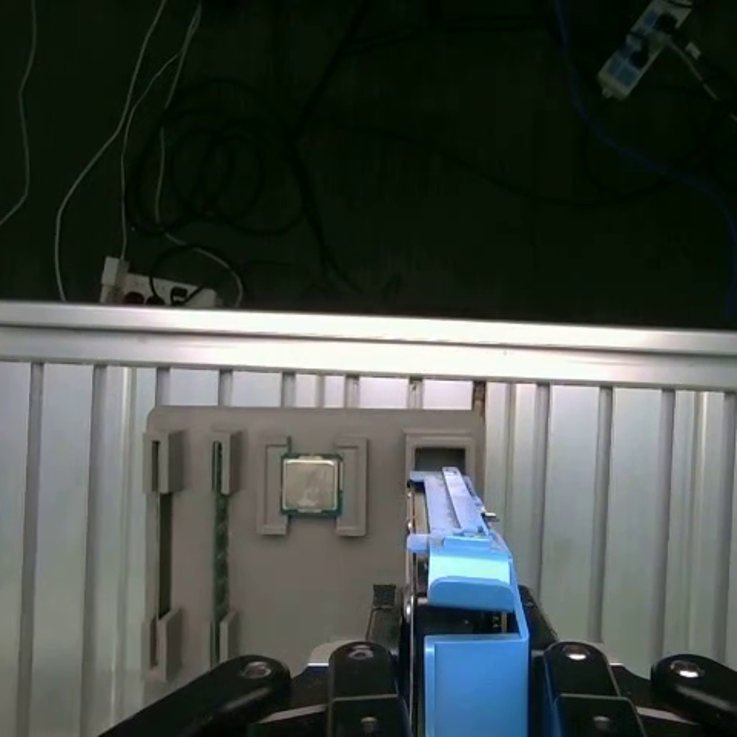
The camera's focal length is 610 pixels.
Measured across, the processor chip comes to 1.3 inches.
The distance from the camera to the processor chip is 14.2 inches.
